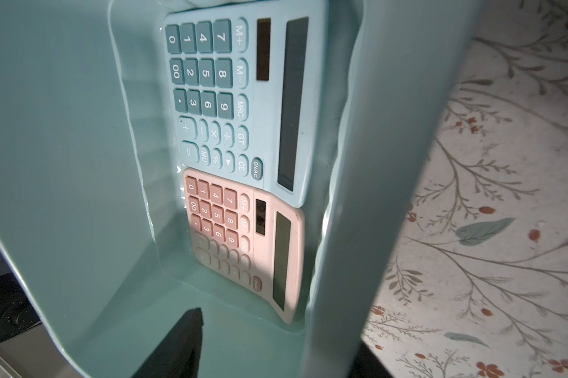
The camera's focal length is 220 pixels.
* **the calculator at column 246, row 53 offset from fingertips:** Left 1.5cm; up 10.1cm; forward 12.4cm.
